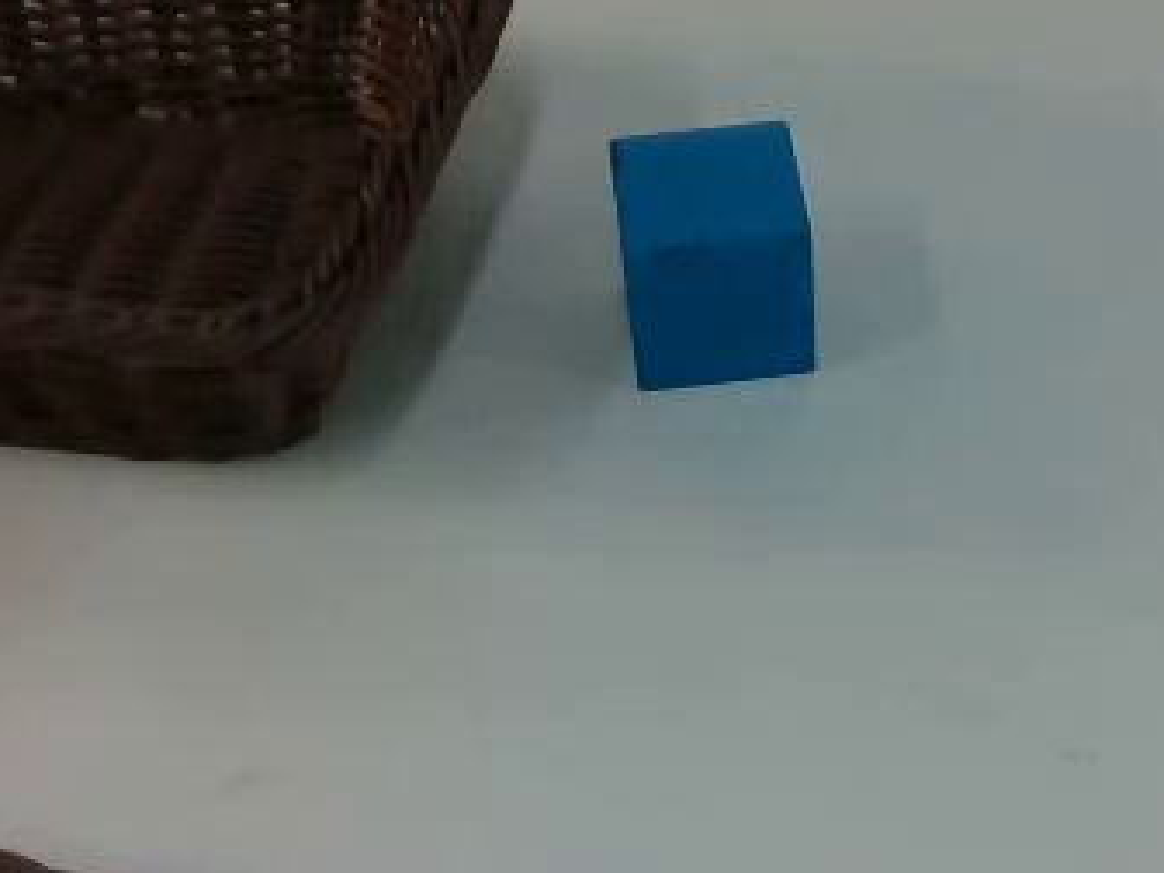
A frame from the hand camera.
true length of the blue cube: 6.8cm
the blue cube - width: 4.8cm
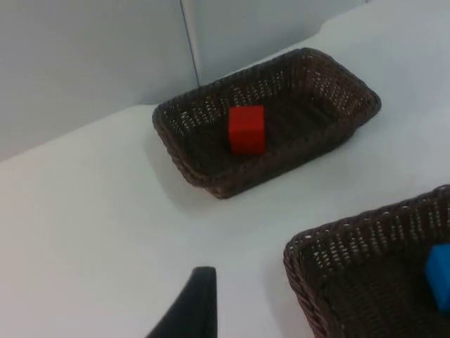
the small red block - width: 4.8cm
